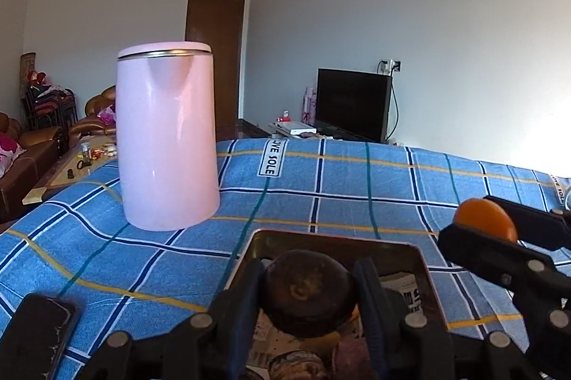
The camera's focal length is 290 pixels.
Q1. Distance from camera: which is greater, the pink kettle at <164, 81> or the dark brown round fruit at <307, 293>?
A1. the pink kettle

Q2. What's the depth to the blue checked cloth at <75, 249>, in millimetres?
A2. 235 millimetres

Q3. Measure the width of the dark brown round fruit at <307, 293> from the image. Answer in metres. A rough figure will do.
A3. 0.04 metres

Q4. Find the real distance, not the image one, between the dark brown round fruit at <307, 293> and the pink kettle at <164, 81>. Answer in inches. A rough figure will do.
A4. 10 inches

